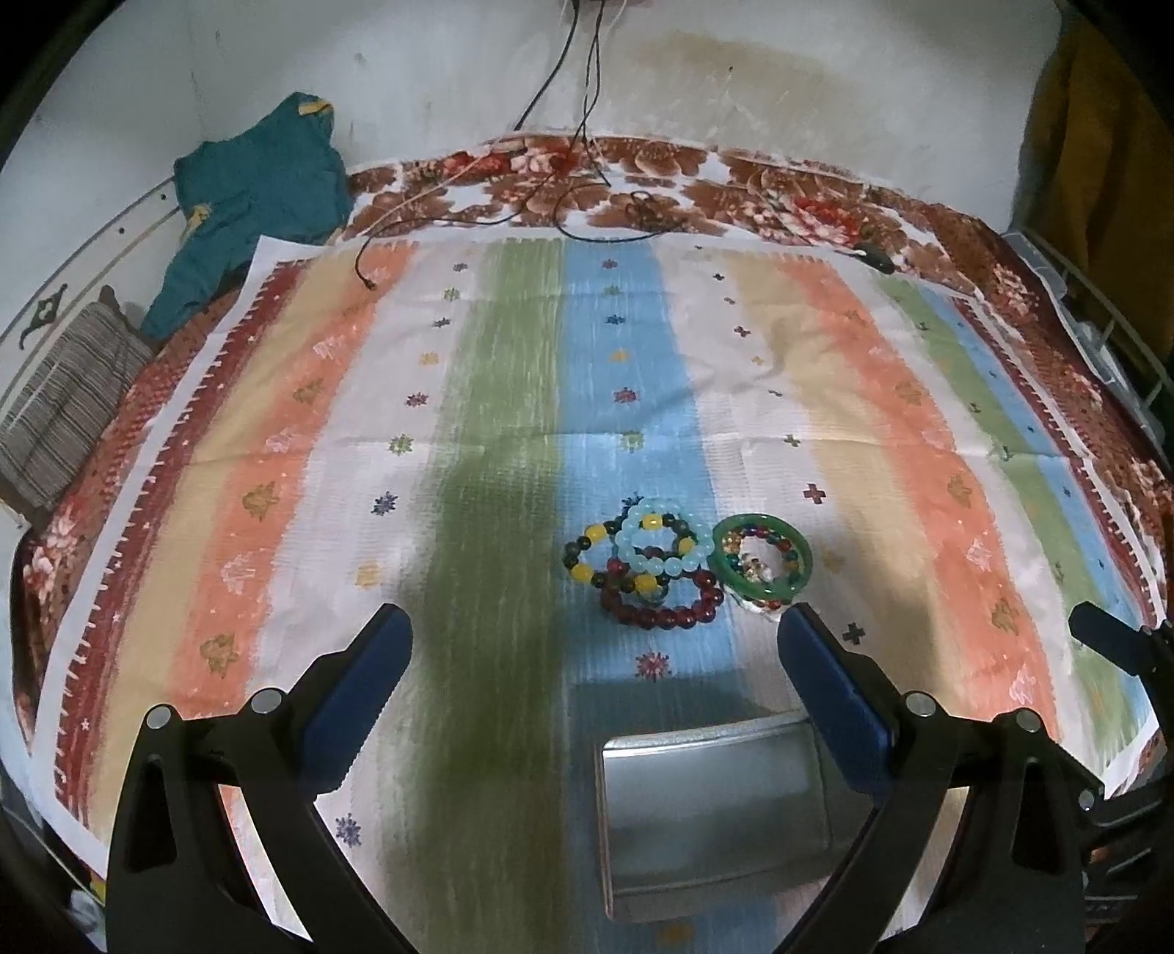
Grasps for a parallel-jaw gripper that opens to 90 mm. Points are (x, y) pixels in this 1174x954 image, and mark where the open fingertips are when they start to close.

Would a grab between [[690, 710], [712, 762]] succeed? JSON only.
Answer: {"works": true}

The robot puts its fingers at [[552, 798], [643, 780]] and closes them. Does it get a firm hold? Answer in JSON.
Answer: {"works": true}

